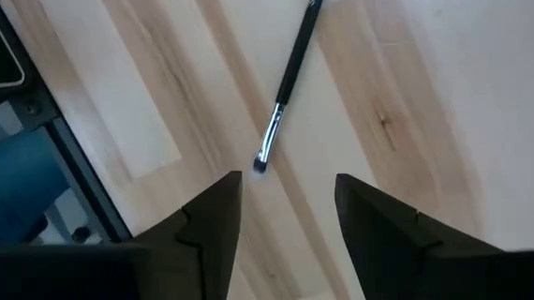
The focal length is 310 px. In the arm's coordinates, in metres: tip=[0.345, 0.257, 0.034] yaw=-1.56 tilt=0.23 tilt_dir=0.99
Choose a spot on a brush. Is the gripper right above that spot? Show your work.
Brush: pixel (295, 66)
Going straight down, the gripper lands at: (300, 150)
Gap right in the picture: about -0.004 m
Gap up in the picture: about 0.040 m
Picture right, in the arm's axes = (cos(yaw), sin(yaw)) = (cos(-1.56), sin(-1.56)) = (0.011, -1.000)
Picture up, in the arm's axes = (-sin(yaw), cos(yaw)) = (1.000, 0.011)
Move = gap right * picture right + gap up * picture up = -0.004 * (0.011, -1.000) + 0.040 * (1.000, 0.011) = (0.040, 0.004) m
New position = tip + move = (0.345, 0.257) + (0.040, 0.004) = (0.385, 0.261) m
Length of the move = sqrt(0.040^2 + 0.004^2) = 0.040 m
Lined up (within 0.02 m)? 0.040 >= 0.02, so no
